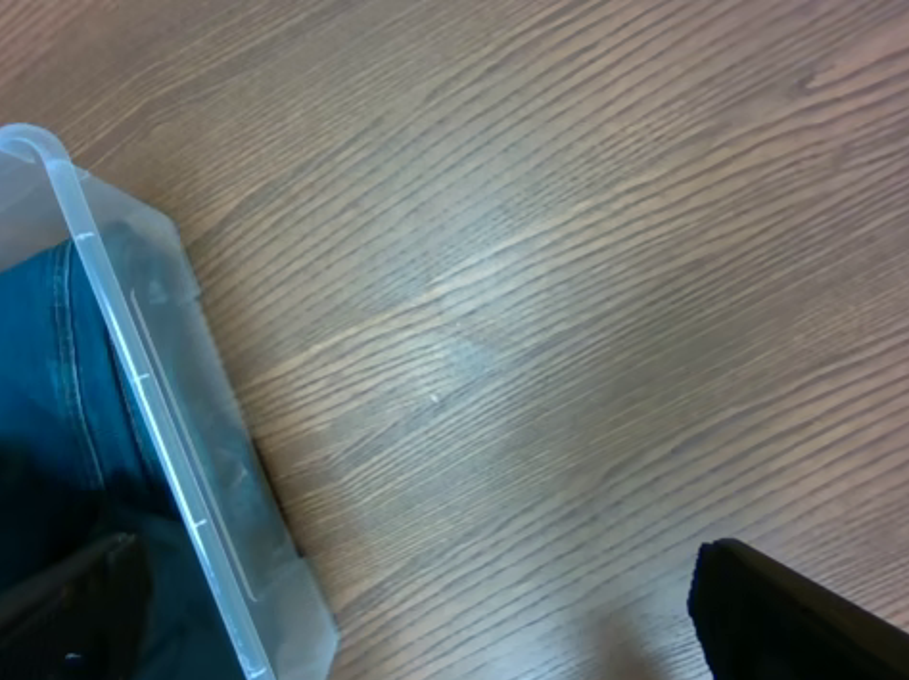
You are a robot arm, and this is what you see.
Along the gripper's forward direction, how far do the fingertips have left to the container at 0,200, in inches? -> 11.4in in the pointing direction.
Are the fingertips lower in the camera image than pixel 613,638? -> No.
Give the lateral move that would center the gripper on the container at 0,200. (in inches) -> Just about 9.7in to the left.
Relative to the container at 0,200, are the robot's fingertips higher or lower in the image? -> In the image, the robot's fingertips appear lower than the container at 0,200.
